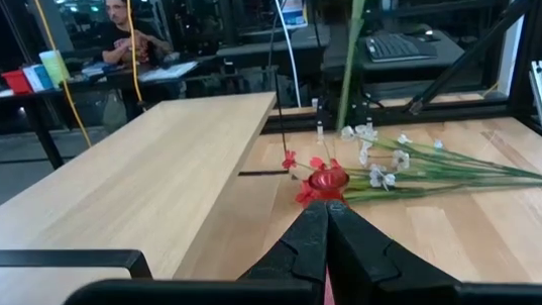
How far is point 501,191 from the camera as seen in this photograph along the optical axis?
0.447m

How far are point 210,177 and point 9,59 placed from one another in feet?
12.991

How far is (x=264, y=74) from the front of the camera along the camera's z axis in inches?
42.76

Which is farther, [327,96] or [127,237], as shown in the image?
[327,96]

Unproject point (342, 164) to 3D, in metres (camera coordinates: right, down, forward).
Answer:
(0.131, 0.021, 0.592)

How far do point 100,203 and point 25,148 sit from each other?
3.835 meters

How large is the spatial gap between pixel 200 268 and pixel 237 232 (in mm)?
74

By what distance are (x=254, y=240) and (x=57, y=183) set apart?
238 millimetres

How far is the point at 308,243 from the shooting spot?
0.238 feet

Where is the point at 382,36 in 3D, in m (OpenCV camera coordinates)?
(0.426, -0.442, 1.238)

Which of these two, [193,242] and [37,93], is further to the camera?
[37,93]

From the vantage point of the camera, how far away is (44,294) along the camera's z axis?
19.3 centimetres

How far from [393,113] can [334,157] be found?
0.652ft

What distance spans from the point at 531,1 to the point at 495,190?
1.241 ft

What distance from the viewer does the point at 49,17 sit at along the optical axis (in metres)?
3.195

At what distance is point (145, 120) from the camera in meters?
0.494

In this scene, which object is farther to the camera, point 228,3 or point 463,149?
point 228,3

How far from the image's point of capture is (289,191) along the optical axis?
0.540 metres

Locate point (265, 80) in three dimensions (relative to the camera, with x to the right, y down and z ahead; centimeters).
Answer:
(-1.5, -23.9, 109.2)

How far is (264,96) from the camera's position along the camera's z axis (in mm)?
517

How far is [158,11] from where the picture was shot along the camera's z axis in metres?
3.129

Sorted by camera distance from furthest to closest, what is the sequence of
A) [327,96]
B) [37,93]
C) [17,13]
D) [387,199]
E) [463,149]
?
[17,13], [37,93], [327,96], [463,149], [387,199]

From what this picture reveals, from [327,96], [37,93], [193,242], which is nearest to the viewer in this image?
[193,242]
